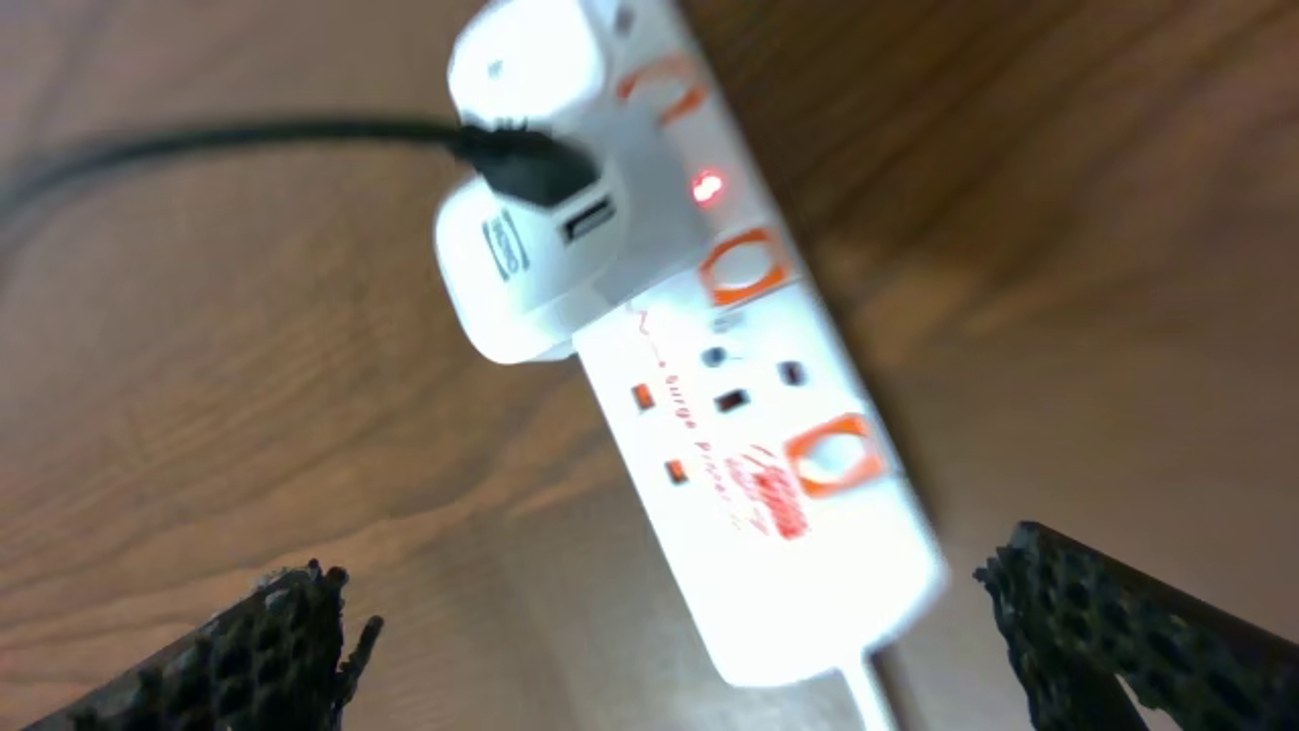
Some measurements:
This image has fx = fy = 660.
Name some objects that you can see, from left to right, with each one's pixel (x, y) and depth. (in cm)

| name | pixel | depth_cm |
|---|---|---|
| white USB charger plug | [520, 279] | 15.6 |
| black USB cable | [534, 167] | 13.3 |
| white power strip | [778, 498] | 17.1 |

